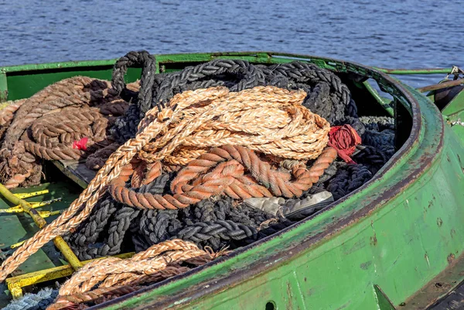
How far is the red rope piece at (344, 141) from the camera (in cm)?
341.0
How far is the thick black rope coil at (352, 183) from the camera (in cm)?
308.4
